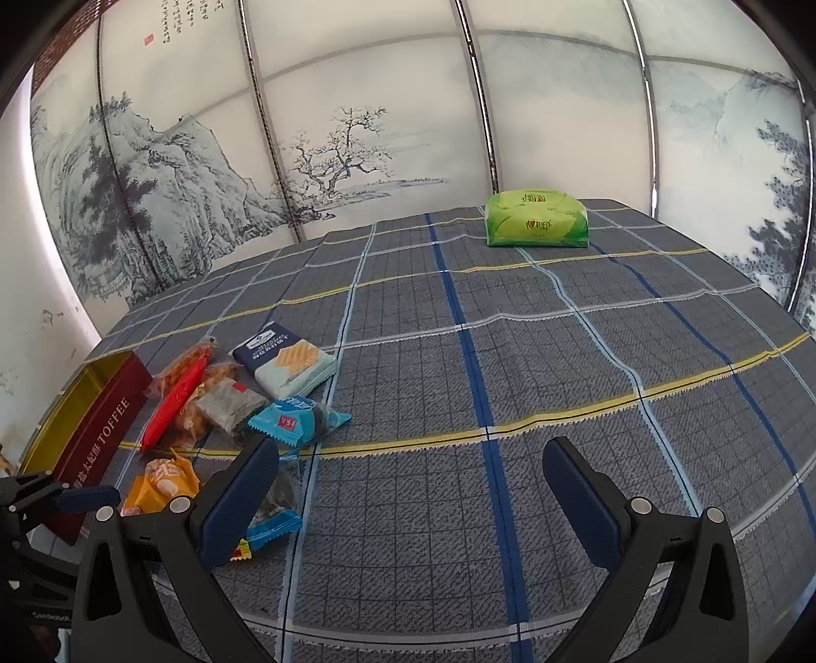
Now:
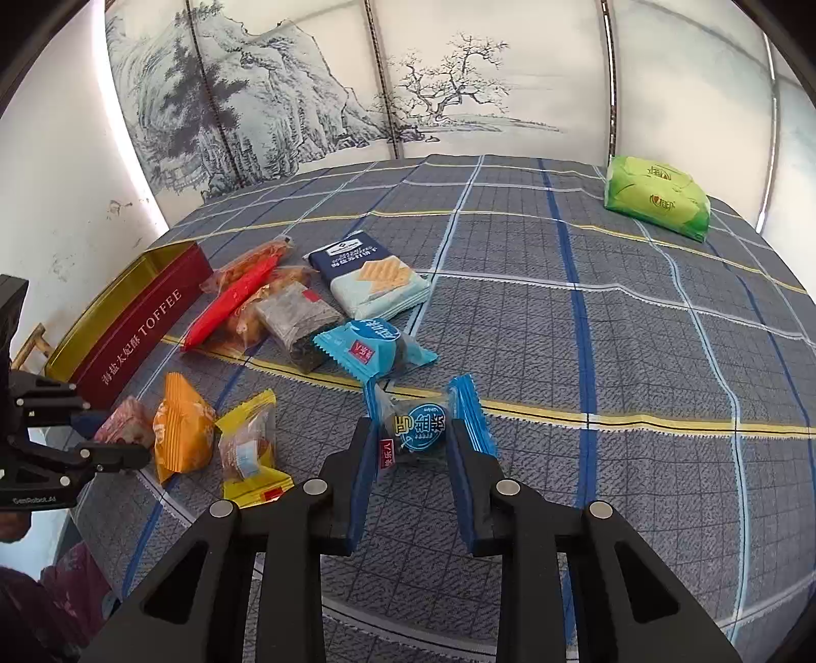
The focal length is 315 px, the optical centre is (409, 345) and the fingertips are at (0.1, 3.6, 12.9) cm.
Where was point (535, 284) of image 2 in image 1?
[426, 335]
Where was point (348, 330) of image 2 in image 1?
[273, 409]
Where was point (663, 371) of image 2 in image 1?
[553, 372]
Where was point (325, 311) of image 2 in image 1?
[253, 398]
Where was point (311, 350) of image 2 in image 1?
[249, 431]
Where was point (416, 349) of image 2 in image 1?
[333, 414]
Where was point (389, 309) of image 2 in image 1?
[306, 386]
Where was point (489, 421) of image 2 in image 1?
[402, 456]
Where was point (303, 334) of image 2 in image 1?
[239, 420]
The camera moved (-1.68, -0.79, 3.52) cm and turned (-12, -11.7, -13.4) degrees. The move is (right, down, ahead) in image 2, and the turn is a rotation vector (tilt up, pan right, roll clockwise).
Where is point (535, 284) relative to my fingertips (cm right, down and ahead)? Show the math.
In image 1: (426, 335)
Lens distortion: too large to triangulate
Estimated depth ≈ 20.8 cm
Right of the camera ≈ 8.9 cm
Down from the camera ≈ -4.4 cm
From the fingertips = (right, down, depth) − fingertips = (8.9, -4.4, 20.8) − (0.1, 3.6, 12.9) = (8.8, -8.0, 7.9) cm
If I closed now, would that point be between the fingertips? no
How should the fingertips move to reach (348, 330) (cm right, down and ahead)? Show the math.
In image 1: (273, 409)
Lens distortion: too large to triangulate
Estimated depth ≈ 15.4 cm
Right of the camera = (x − centre x) × depth ÷ focal length = (348 − 409) × 15.4 ÷ 315 = -3.0 cm
Down from the camera = (y − centre y) × depth ÷ focal length = (330 − 345) × 15.4 ÷ 315 = -0.7 cm
From the fingertips = (right, down, depth) − fingertips = (-3.0, -0.7, 15.4) − (0.1, 3.6, 12.9) = (-3.1, -4.3, 2.5) cm
If I closed now, would that point be between the fingertips? no
